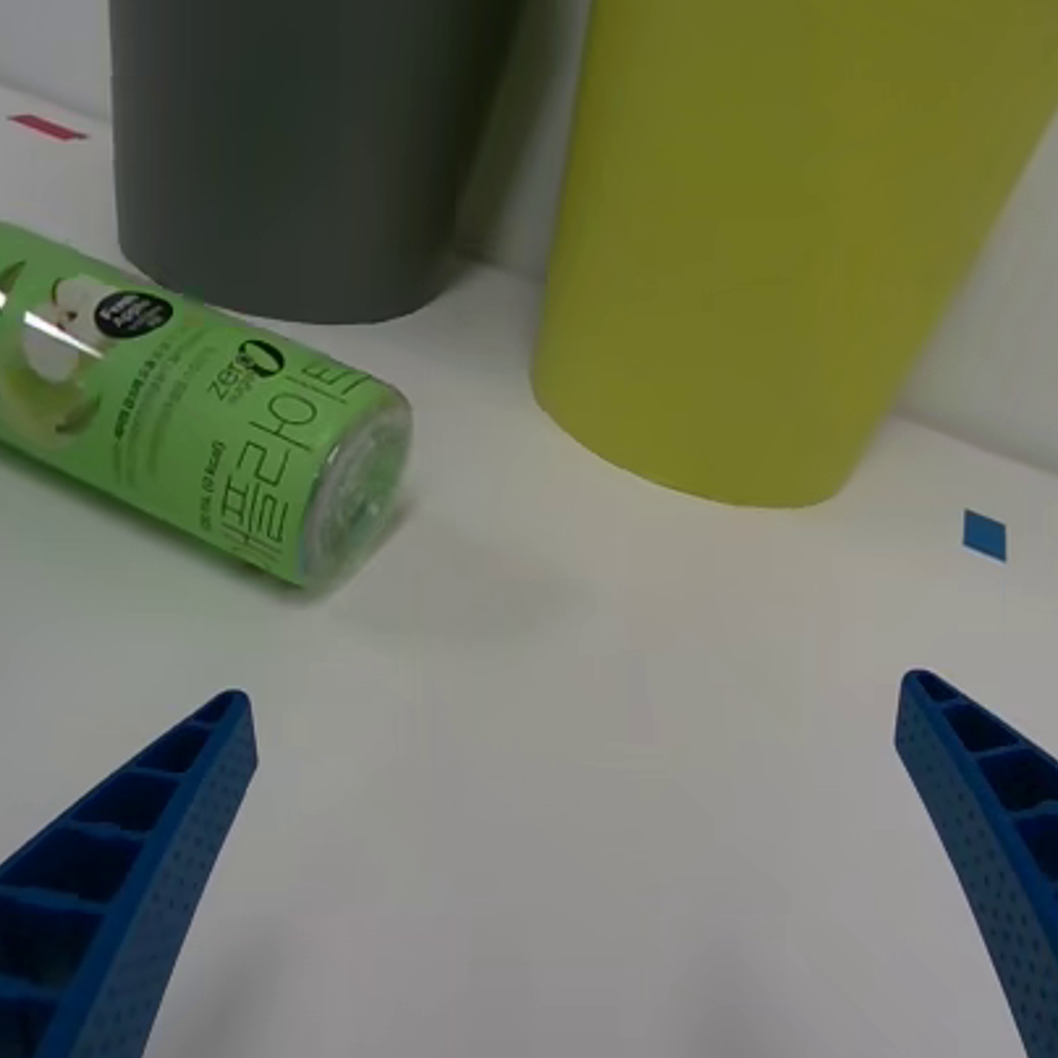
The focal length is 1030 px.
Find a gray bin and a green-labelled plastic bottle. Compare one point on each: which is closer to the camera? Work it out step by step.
Gray bin: at (318, 1), depth ≈ 39.0 cm
Green-labelled plastic bottle: at (247, 443), depth ≈ 27.4 cm
Compare the depths: 27.4 < 39.0
Closer to the camera: green-labelled plastic bottle
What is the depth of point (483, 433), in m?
0.418
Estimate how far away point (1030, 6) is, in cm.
31.9
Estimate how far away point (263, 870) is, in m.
0.221
